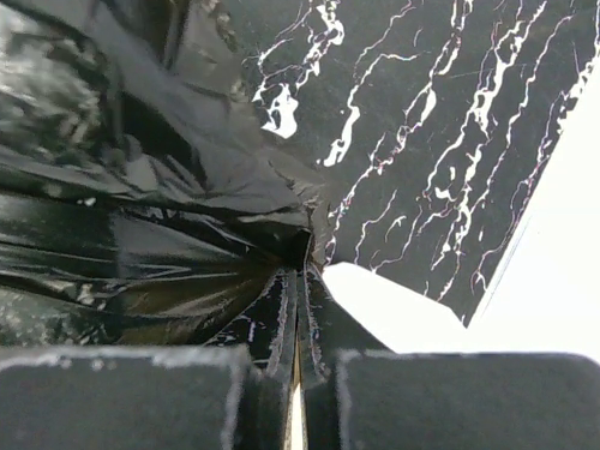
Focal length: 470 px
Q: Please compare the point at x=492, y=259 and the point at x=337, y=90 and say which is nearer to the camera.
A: the point at x=337, y=90
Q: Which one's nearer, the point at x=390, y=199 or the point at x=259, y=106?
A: the point at x=259, y=106
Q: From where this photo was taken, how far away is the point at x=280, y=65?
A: 34.4 cm
